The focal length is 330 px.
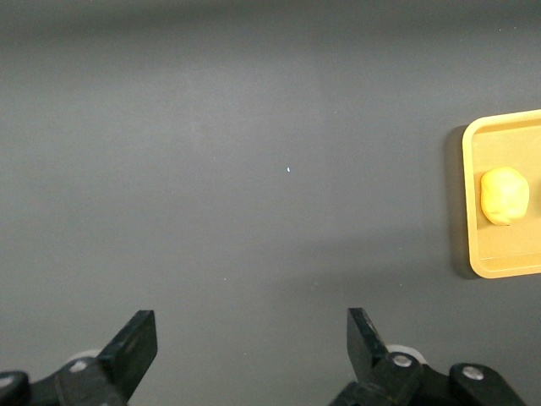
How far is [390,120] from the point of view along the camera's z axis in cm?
54.1

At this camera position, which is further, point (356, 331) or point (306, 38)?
point (306, 38)

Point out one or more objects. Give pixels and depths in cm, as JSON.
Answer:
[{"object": "potato", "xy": [505, 195], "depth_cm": 50.4}]

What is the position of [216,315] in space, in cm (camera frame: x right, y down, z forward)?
(-10.1, 19.5, 58.7)

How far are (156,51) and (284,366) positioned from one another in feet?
1.939

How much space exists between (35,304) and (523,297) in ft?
2.874

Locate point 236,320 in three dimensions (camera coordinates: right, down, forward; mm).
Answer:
(-66, 205, 588)

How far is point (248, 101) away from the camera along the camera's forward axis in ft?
1.778

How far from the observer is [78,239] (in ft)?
1.891

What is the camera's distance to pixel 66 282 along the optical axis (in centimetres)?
58.7

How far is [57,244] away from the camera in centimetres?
57.9

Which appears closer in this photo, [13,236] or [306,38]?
[306,38]

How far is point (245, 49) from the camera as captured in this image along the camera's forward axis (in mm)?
533

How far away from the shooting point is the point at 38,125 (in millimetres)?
554

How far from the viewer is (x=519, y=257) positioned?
554mm

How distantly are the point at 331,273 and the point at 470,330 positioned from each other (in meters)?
0.271

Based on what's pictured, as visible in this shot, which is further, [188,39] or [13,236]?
[13,236]

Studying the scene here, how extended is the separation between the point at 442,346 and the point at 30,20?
0.898 meters
